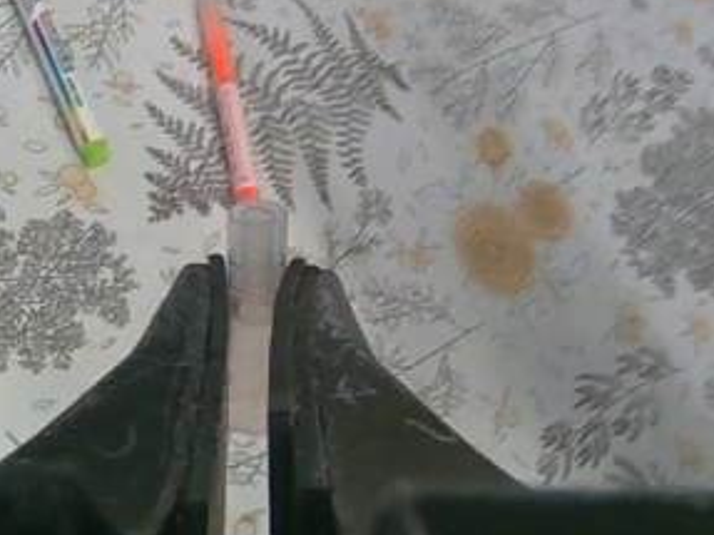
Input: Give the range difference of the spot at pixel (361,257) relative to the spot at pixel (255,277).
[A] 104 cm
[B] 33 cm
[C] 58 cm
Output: B
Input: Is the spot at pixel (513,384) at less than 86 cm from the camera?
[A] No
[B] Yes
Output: B
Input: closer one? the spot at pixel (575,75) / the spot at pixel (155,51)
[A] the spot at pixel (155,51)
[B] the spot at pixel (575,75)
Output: A
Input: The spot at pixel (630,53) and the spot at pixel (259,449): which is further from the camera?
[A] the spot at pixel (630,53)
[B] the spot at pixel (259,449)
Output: A
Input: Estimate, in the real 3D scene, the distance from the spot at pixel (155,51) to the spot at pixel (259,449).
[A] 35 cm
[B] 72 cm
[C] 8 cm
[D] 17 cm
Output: A
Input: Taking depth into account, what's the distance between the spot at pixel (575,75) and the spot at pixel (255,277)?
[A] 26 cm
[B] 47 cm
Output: B
